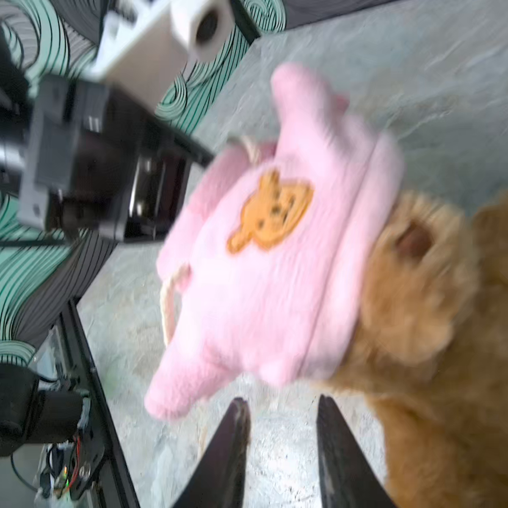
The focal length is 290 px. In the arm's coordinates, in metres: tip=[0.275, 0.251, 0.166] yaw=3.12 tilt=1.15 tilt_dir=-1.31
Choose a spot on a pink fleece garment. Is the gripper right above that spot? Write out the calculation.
Pink fleece garment: pixel (271, 272)
Where the gripper would land: (394, 436)
Error right in the image ≈ 0.004 m
Error up in the image ≈ 0.044 m
Image right, in the arm's axes = (cos(yaw), sin(yaw)) = (cos(3.12), sin(3.12)) = (-1.000, 0.022)
Image up, in the arm's axes = (-sin(yaw), cos(yaw)) = (-0.022, -1.000)
Move = error right * image right + error up * image up = 0.004 * (-1.000, 0.022) + 0.044 * (-0.022, -1.000) = (-0.005, -0.044) m
Goal = tip + move = (0.275, 0.251) + (-0.005, -0.044) = (0.270, 0.207) m
Length of the move = sqrt((-0.005)^2 + (-0.044)^2) = 0.044 m
Lined up (within 0.02 m)? 0.044 >= 0.02, so no
